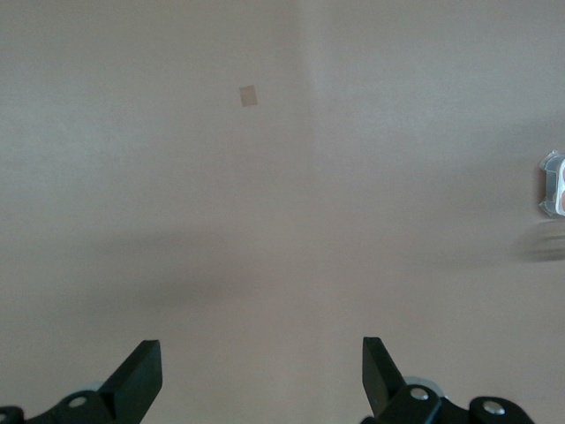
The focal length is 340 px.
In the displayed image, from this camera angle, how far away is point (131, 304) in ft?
1.897

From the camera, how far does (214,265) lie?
0.571 m

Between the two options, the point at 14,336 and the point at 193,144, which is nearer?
the point at 193,144

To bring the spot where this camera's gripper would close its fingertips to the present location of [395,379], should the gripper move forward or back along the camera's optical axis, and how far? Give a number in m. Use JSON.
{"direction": "back", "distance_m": 0.049}

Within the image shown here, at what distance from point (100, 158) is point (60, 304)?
0.259m

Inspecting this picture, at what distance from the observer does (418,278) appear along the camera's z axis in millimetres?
582

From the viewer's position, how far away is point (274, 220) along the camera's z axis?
561 millimetres

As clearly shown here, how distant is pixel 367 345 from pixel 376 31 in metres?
0.511

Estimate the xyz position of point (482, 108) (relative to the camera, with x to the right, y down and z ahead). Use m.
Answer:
(0.314, -0.171, 0.541)

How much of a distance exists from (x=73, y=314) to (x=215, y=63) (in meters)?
0.479

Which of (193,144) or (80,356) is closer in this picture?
(193,144)

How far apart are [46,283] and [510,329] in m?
0.806

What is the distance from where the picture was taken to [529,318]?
597 millimetres

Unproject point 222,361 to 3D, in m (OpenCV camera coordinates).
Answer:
(-0.111, 0.256, 0.598)

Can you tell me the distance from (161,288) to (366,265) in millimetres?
349

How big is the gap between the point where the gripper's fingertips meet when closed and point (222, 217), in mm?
409

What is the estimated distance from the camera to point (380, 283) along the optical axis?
1.908 ft

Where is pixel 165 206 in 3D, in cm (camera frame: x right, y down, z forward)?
(-19.4, -1.6, 55.4)

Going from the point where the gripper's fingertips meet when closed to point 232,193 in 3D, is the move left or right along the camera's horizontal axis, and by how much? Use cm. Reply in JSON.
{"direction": "left", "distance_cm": 7.5}

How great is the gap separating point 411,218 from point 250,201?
0.879ft

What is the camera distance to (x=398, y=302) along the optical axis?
1.927 ft

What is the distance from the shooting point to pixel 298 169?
21.64 inches

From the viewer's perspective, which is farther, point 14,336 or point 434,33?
point 14,336

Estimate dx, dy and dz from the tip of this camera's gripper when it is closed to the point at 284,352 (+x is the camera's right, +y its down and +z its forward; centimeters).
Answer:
(0.9, 17.6, 43.3)

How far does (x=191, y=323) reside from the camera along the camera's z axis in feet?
1.921
